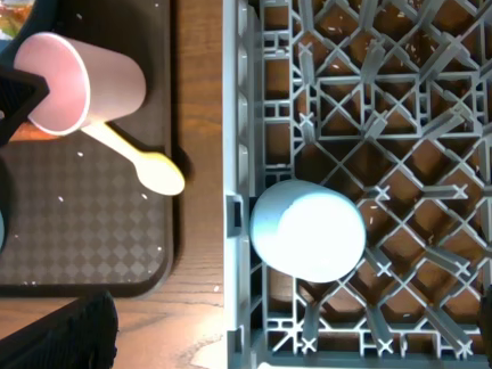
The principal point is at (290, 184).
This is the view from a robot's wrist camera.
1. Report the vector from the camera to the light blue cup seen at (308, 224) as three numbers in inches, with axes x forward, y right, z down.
8.9, 0.4, 1.0
